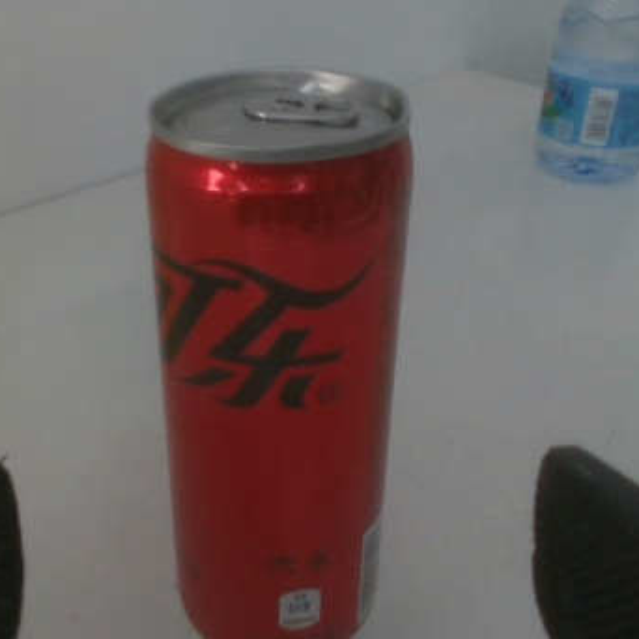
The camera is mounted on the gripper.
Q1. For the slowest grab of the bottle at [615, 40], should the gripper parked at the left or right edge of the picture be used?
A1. Left

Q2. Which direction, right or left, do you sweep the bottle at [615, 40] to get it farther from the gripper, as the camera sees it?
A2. Right

